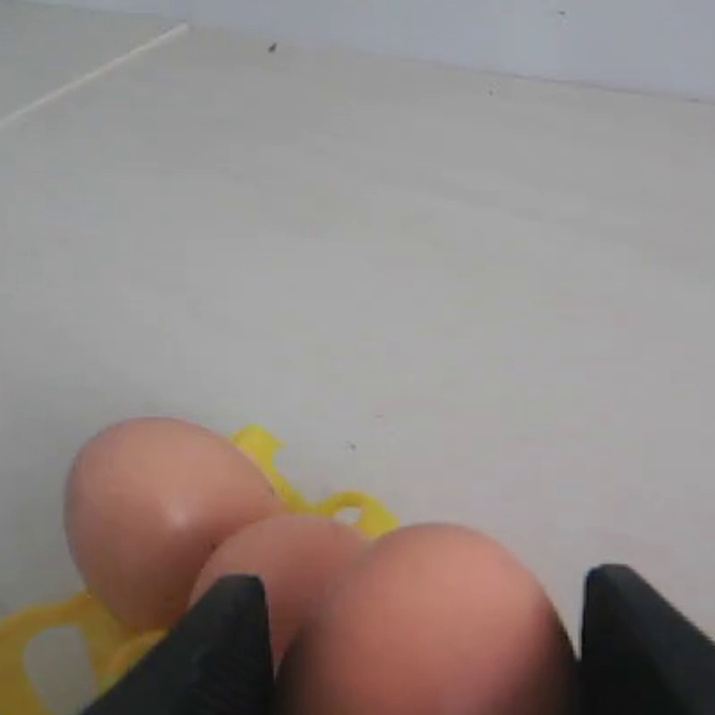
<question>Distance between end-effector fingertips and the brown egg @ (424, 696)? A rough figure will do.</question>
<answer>around 0.02 m</answer>
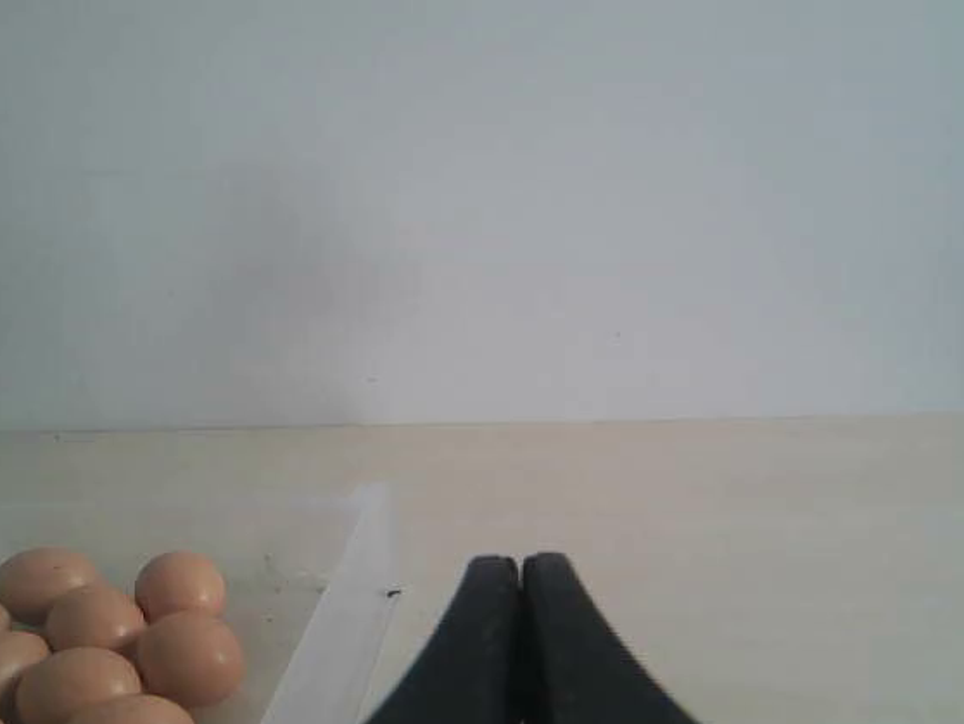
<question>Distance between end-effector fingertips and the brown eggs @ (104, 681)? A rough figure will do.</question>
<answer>around 0.34 m</answer>
